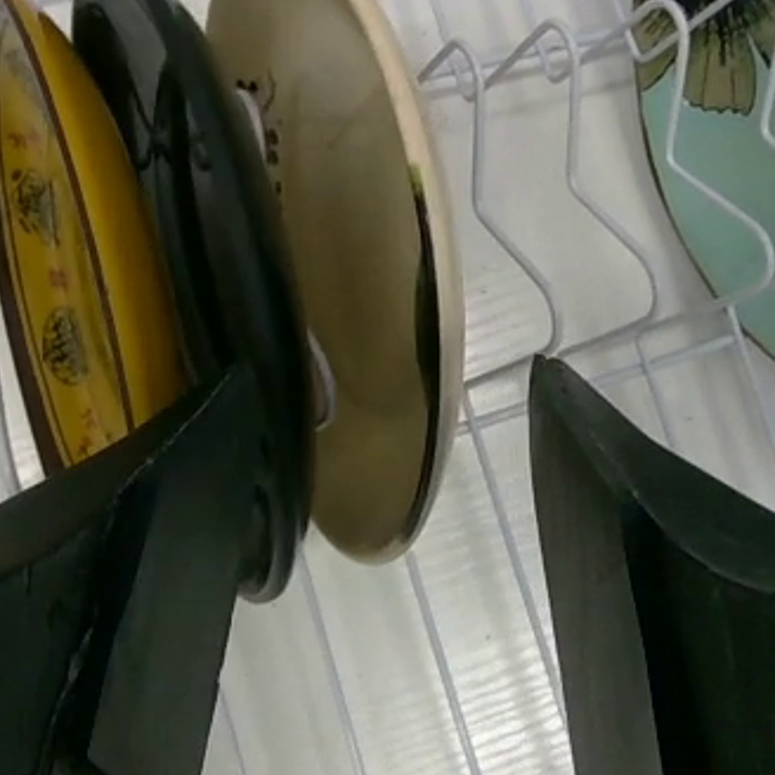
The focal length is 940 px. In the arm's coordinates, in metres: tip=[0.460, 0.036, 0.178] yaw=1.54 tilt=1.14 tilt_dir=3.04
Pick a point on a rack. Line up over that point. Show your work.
Rack: pixel (417, 712)
Going straight down, the gripper lands at: (337, 447)
Error right in the image ≈ 0.025 m
Error up in the image ≈ -0.079 m
Image right, in the arm's axes = (cos(yaw), sin(yaw)) = (cos(1.54), sin(1.54)) = (0.031, 1.000)
Image up, in the arm's axes = (-sin(yaw), cos(yaw)) = (-1.000, 0.031)
Move = error right × image right + error up × image up = 0.025 × (0.031, 1.000) + (-0.079) × (-1.000, 0.031) = (0.080, 0.023) m
Target = tip + move = (0.460, 0.036) + (0.080, 0.023) = (0.540, 0.059) m
Distance to move = √(0.080² + 0.023²) = 0.083 m
Lined up before the move (within 0.02 m)? 0.083 ≥ 0.02, so no
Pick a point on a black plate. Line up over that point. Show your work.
Black plate: pixel (140, 43)
Going straight down, the gripper lands at: (337, 447)
Error right in the image ≈ -0.044 m
Error up in the image ≈ 0.060 m
Image right, in the arm's axes = (cos(yaw), sin(yaw)) = (cos(1.54), sin(1.54)) = (0.031, 1.000)
Image up, in the arm's axes = (-sin(yaw), cos(yaw)) = (-1.000, 0.031)
Move = error right × image right + error up × image up = -0.044 × (0.031, 1.000) + 0.060 × (-1.000, 0.031) = (-0.061, -0.042) m
Target = tip + move = (0.460, 0.036) + (-0.061, -0.042) = (0.399, -0.006) m
Distance to move = √((-0.061)² + (-0.042)²) = 0.074 m
Lined up before the move (within 0.02 m)? 0.074 ≥ 0.02, so no
